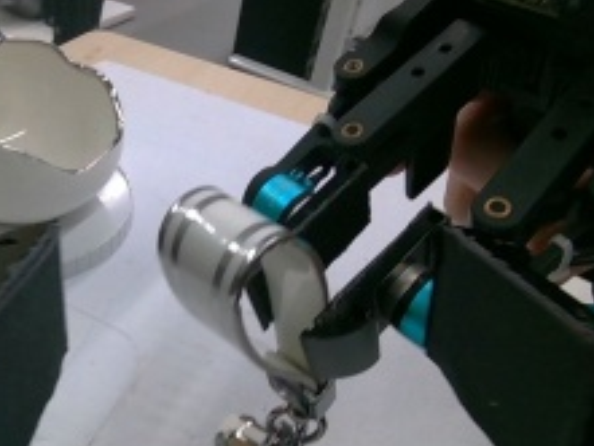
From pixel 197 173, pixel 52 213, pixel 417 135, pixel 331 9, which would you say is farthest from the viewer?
pixel 331 9

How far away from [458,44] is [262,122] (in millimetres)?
423

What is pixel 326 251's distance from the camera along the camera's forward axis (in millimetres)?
148

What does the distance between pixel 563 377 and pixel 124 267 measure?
1.098 ft

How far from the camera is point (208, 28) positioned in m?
2.52

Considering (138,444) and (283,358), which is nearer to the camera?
(283,358)

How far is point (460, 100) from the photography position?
17.1cm

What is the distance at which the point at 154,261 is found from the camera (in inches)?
15.17

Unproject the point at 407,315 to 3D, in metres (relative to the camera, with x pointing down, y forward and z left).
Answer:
(0.017, 0.108, -0.019)

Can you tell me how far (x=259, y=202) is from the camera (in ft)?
0.48

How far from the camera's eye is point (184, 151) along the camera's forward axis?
50.1 cm

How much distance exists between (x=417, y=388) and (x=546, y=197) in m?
0.25

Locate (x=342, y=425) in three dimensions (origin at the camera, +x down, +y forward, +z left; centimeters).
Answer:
(11.0, 32.2, -2.3)

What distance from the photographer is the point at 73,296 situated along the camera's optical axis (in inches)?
13.50

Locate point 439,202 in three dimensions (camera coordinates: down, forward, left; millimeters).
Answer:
(-17, 532, -119)

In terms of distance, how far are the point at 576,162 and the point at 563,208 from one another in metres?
0.01

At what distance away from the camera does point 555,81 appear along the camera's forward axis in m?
0.16

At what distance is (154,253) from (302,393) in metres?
0.26

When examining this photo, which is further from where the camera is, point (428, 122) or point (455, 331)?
point (428, 122)

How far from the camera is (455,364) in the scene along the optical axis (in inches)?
3.73

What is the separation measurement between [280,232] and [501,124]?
9.4 centimetres

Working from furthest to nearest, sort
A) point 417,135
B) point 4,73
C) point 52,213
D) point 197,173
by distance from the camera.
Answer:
point 197,173
point 4,73
point 52,213
point 417,135
